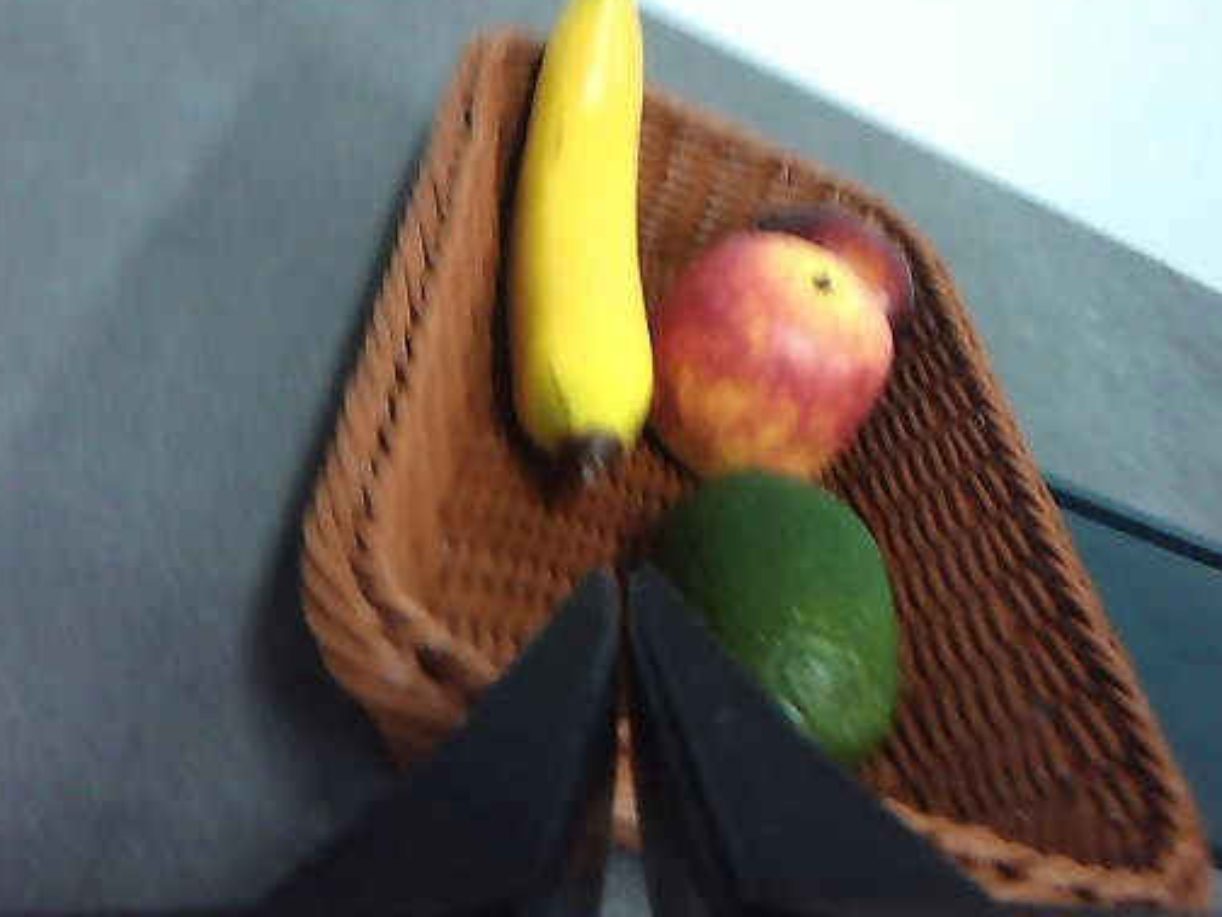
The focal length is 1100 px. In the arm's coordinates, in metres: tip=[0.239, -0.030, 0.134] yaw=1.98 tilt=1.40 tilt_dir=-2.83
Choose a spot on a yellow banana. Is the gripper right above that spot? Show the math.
Yellow banana: pixel (578, 217)
Going straight down, the gripper lands: below the picture
Offset right in the picture ≈ 0.010 m
Offset up in the picture ≈ 0.203 m
Picture right, in the arm's axes = (cos(yaw), sin(yaw)) = (cos(1.98), sin(1.98)) = (-0.398, 0.917)
Picture up, in the arm's axes = (-sin(yaw), cos(yaw)) = (-0.917, -0.398)
Move = offset right * picture right + offset up * picture up = 0.010 * (-0.398, 0.917) + 0.203 * (-0.917, -0.398) = (-0.190, -0.072) m
Goal = tip + move = (0.239, -0.030) + (-0.190, -0.072) = (0.049, -0.102) m
Distance to move = sqrt((-0.190)^2 + (-0.072)^2) = 0.203 m
Lined up (within 0.02 m)? 0.203 >= 0.02, so no
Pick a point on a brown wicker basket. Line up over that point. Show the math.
Brown wicker basket: pixel (440, 556)
Going straight down, the gripper lands: below the picture
Offset right in the picture ≈ 0.003 m
Offset up in the picture ≈ 0.105 m
Picture right, in the arm's axes = (cos(yaw), sin(yaw)) = (cos(1.98), sin(1.98)) = (-0.398, 0.917)
Picture up, in the arm's axes = (-sin(yaw), cos(yaw)) = (-0.917, -0.398)
Move = offset right * picture right + offset up * picture up = 0.003 * (-0.398, 0.917) + 0.105 * (-0.917, -0.398) = (-0.097, -0.039) m
Goal = tip + move = (0.239, -0.030) + (-0.097, -0.039) = (0.142, -0.069) m
Distance to move = sqrt((-0.097)^2 + (-0.039)^2) = 0.105 m
Lined up before moving (within 0.02 m)? 0.105 >= 0.02, so no
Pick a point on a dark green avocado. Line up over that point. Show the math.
Dark green avocado: pixel (794, 607)
Going straight down, the gripper lands: below the picture
Offset right in the picture ≈ 0.067 m
Offset up in the picture ≈ 0.076 m
Picture right, in the arm's axes = (cos(yaw), sin(yaw)) = (cos(1.98), sin(1.98)) = (-0.398, 0.917)
Picture up, in the arm's axes = (-sin(yaw), cos(yaw)) = (-0.917, -0.398)
Move = offset right * picture right + offset up * picture up = 0.067 * (-0.398, 0.917) + 0.076 * (-0.917, -0.398) = (-0.096, 0.031) m
Goal = tip + move = (0.239, -0.030) + (-0.096, 0.031) = (0.143, 0.001) m
Distance to move = sqrt((-0.096)^2 + 0.031^2) = 0.101 m
Lined up before moving (within 0.02 m)? 0.101 >= 0.02, so no
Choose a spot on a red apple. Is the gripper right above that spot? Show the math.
Red apple: pixel (769, 352)
Going straight down, the gripper lands: below the picture
Offset right in the picture ≈ 0.067 m
Offset up in the picture ≈ 0.163 m
Picture right, in the arm's axes = (cos(yaw), sin(yaw)) = (cos(1.98), sin(1.98)) = (-0.398, 0.917)
Picture up, in the arm's axes = (-sin(yaw), cos(yaw)) = (-0.917, -0.398)
Move = offset right * picture right + offset up * picture up = 0.067 * (-0.398, 0.917) + 0.163 * (-0.917, -0.398) = (-0.176, -0.003) m
Goal = tip + move = (0.239, -0.030) + (-0.176, -0.003) = (0.063, -0.033) m
Distance to move = sqrt((-0.176)^2 + (-0.003)^2) = 0.176 m
Lined up (within 0.02 m)? 0.176 >= 0.02, so no
